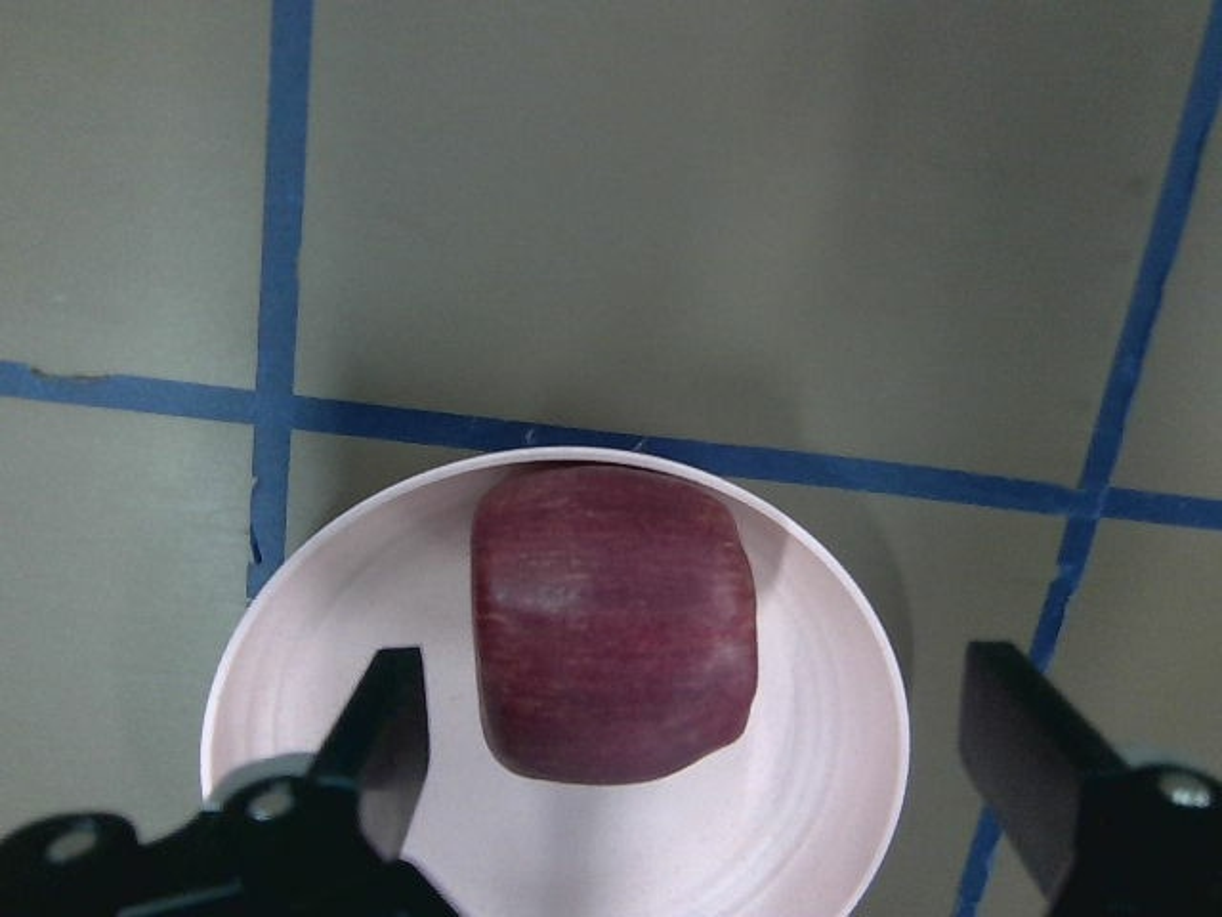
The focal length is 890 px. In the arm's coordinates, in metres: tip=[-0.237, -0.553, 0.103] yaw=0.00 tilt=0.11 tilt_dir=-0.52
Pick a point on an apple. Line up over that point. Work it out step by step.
Apple: pixel (613, 587)
Spot straight below the gripper: (670, 603)
Offset right in the picture ≈ -0.011 m
Offset up in the picture ≈ 0.003 m
Picture right, in the arm's axes = (cos(yaw), sin(yaw)) = (cos(0.00), sin(0.00)) = (1.000, 0.000)
Picture up, in the arm's axes = (-sin(yaw), cos(yaw)) = (0.000, 1.000)
Move = offset right × picture right + offset up × picture up = -0.011 × (1.000, 0.000) + 0.003 × (0.000, 1.000) = (-0.011, 0.003) m
New position = tip + move = (-0.237, -0.553) + (-0.011, 0.003) = (-0.248, -0.550) m
Distance to move = √((-0.011)² + 0.003²) = 0.011 m
Lined up already (within 0.02 m)? 0.011 < 0.02, so yes
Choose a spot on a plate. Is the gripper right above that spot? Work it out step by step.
Plate: pixel (774, 826)
Spot straight below the gripper: (670, 603)
Offset right in the picture ≈ 0.042 m
Offset up in the picture ≈ -0.111 m
Picture right, in the arm's axes = (cos(yaw), sin(yaw)) = (cos(0.00), sin(0.00)) = (1.000, 0.000)
Picture up, in the arm's axes = (-sin(yaw), cos(yaw)) = (0.000, 1.000)
Move = offset right × picture right + offset up × picture up = 0.042 × (1.000, 0.000) + (-0.111) × (0.000, 1.000) = (0.042, -0.111) m
New position = tip + move = (-0.237, -0.553) + (0.042, -0.111) = (-0.195, -0.664) m
Distance to move = √(0.042² + (-0.111)²) = 0.119 m
Lined up (within 0.02 m)? 0.119 ≥ 0.02, so no
